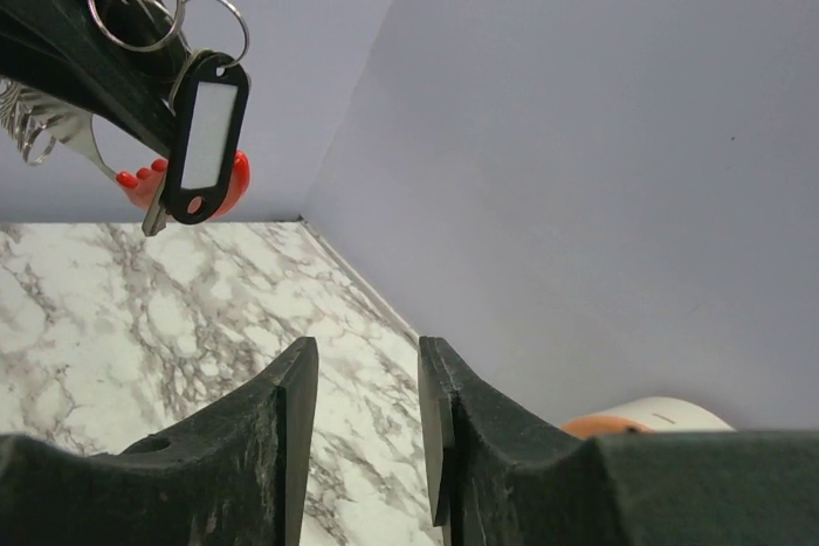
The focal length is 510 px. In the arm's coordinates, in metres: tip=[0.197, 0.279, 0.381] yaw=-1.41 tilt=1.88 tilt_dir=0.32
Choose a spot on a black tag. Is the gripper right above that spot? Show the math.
Black tag: at (214, 88)
Spot straight below the gripper: below the image
Offset right in the image ≈ -0.066 m
Offset up in the image ≈ 0.023 m
Image right, in the arm's axes = (cos(yaw), sin(yaw)) = (cos(-1.41), sin(-1.41)) = (0.160, -0.987)
Image up, in the arm's axes = (-sin(yaw), cos(yaw)) = (0.987, 0.160)
Move = offset right × image right + offset up × image up = -0.066 × (0.160, -0.987) + 0.023 × (0.987, 0.160) = (0.012, 0.069) m
New position = tip + move = (0.197, 0.279) + (0.012, 0.069) = (0.209, 0.348) m
Distance to move = √(0.012² + 0.069²) = 0.070 m
Lined up (within 0.02 m)? 0.070 ≥ 0.02, so no
